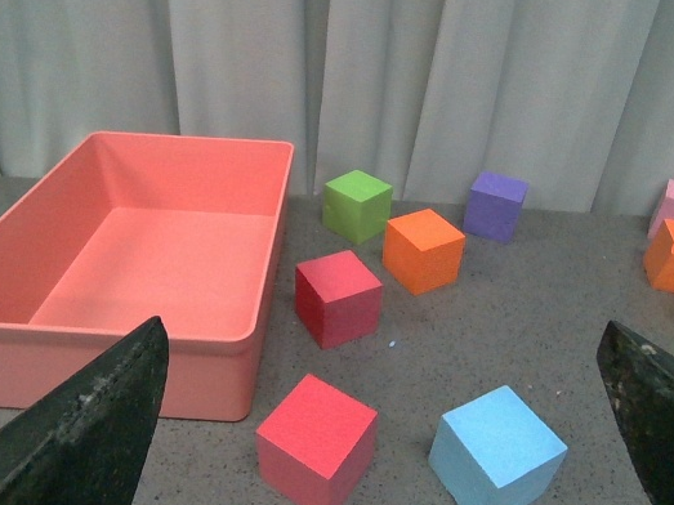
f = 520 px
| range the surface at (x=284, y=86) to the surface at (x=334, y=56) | 7.7 centimetres. |
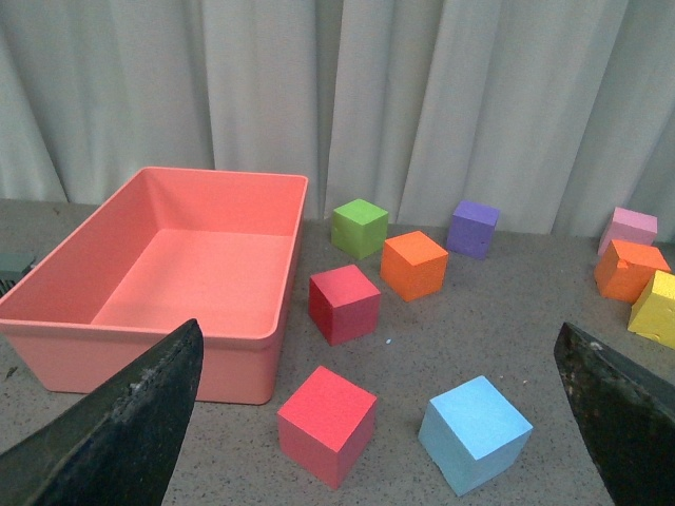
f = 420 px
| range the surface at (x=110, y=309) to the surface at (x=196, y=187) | 21.7 centimetres. |
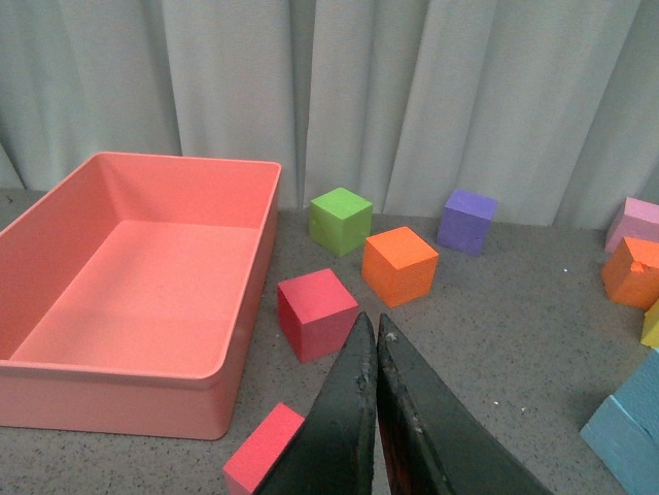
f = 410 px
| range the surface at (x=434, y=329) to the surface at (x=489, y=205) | 20.4 centimetres. |
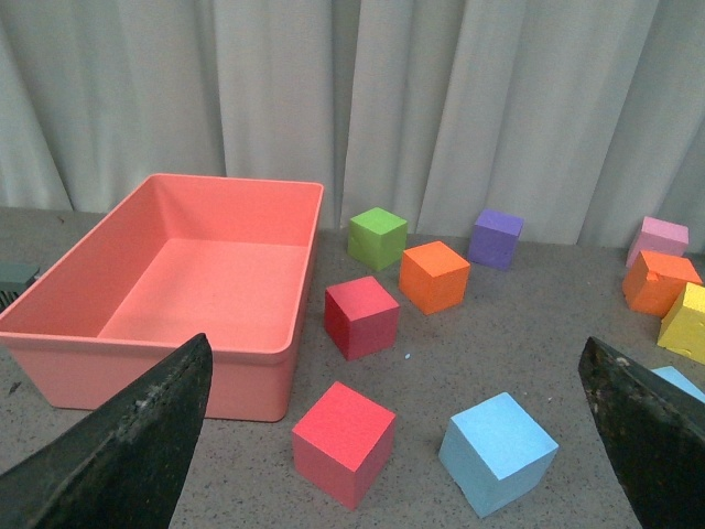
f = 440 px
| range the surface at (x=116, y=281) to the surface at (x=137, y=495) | 51.5 centimetres. |
